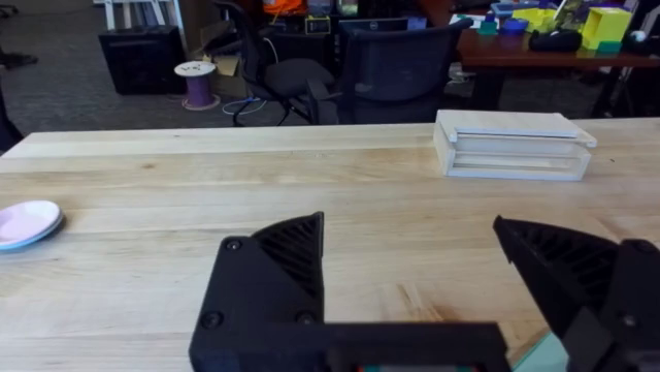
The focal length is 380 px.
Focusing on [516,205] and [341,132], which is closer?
[516,205]

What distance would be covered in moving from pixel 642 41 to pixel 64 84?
13.281 feet

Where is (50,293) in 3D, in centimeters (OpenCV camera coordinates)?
(-27.3, 10.3, 37.0)

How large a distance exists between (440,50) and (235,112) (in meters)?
1.826

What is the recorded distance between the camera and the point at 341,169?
52.7cm

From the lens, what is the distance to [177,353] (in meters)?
0.315

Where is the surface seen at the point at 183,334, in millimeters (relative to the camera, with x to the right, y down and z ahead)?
(-126, 127, 329)

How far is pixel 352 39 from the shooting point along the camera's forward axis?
1265mm

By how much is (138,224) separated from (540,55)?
5.060ft

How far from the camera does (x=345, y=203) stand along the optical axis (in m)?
0.468

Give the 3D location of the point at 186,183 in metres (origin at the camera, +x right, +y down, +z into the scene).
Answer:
(-0.193, -0.009, 0.515)

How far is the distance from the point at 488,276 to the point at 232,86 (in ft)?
9.659

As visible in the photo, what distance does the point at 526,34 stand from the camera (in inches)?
66.38

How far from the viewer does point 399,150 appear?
0.566m

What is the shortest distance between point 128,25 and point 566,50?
3.377 meters

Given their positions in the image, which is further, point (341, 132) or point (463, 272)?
point (341, 132)

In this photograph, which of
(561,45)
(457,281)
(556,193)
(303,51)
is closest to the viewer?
(457,281)

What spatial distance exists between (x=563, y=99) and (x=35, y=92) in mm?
4294

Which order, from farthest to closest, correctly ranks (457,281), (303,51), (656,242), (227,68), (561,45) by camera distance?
1. (227,68)
2. (303,51)
3. (561,45)
4. (656,242)
5. (457,281)

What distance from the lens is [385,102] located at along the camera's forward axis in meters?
1.420

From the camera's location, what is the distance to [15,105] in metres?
2.999

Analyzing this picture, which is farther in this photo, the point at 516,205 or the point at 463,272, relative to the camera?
the point at 516,205

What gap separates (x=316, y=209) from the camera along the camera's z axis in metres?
0.460
